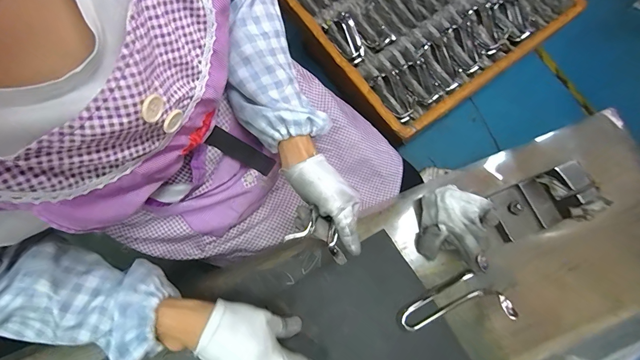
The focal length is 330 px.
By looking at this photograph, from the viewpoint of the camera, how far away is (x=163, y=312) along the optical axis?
329 mm

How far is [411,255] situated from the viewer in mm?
431

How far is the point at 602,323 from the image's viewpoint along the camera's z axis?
0.414 meters

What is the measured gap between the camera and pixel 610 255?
16.80 inches

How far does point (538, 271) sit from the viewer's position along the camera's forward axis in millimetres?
425

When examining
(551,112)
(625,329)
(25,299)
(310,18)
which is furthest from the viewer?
(551,112)

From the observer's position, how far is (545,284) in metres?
0.423

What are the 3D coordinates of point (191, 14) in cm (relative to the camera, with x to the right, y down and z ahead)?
(-9.5, -12.3, 24.4)

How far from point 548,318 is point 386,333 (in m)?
0.210

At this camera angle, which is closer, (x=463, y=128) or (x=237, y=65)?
(x=237, y=65)

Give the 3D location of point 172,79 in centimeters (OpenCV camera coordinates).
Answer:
(-11.1, -7.5, 24.8)

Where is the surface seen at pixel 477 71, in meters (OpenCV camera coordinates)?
(0.373, -0.256, 0.781)

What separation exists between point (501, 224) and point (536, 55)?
1267mm

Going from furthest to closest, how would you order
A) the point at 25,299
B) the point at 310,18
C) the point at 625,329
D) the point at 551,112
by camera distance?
the point at 551,112 → the point at 310,18 → the point at 625,329 → the point at 25,299

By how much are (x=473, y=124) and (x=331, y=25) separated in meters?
0.797

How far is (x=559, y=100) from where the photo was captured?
1.300m

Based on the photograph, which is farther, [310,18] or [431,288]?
[310,18]

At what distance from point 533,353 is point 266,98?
1.446 feet

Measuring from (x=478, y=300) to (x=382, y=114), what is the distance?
1.410ft

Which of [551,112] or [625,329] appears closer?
[625,329]

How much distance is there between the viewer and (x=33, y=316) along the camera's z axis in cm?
32.5

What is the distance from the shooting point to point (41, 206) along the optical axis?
226 millimetres

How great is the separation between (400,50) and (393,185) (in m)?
0.356
